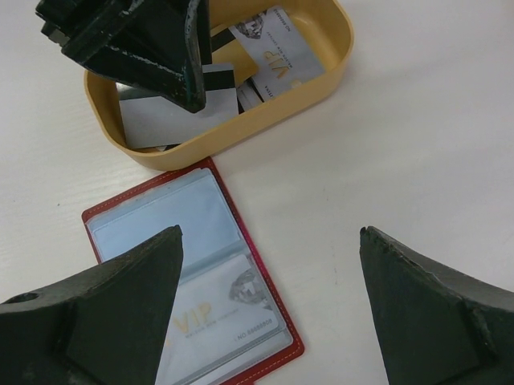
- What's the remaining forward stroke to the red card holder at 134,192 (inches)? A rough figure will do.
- The red card holder at 134,192: 3 inches.
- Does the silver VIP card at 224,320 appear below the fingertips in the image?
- Yes.
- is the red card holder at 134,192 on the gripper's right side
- No
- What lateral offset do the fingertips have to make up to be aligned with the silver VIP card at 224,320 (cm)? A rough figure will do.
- Roughly 3 centimetres to the left.
